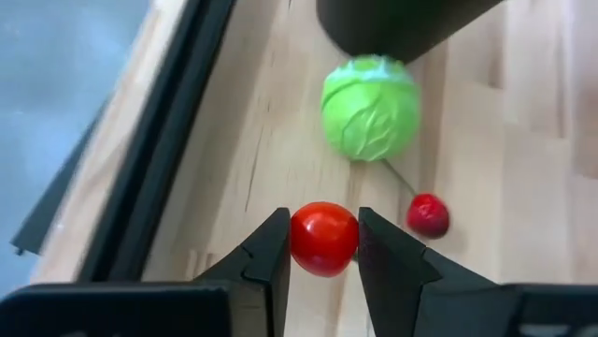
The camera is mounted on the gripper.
What is the direct line distance between the small red tomato at (323, 238) and the green cabbage at (370, 107)? Roughly is fine.

About 7 centimeters, straight-line.

What depth does the camera see the small red tomato at (323, 238) at? Roughly is fine.

Depth: 10 centimeters.

How far off is the spot at pixel (19, 199) from the red cherry at (429, 214)? Roughly is fine.

I get 108 centimeters.

How far does the camera sit from the red cherry at (429, 214)? Roughly is fine.

Around 15 centimeters.

Depth of the spot at pixel (79, 244) from the viewer? Roughly is fine.

The depth is 13 centimeters.

Along the viewing direction, how far away is the spot at pixel (331, 110)? Roughly is fine.

Depth: 14 centimeters.

Is the spot at pixel (19, 199) more remote from the camera than the green cabbage at (370, 107)? Reply YES or NO.

YES

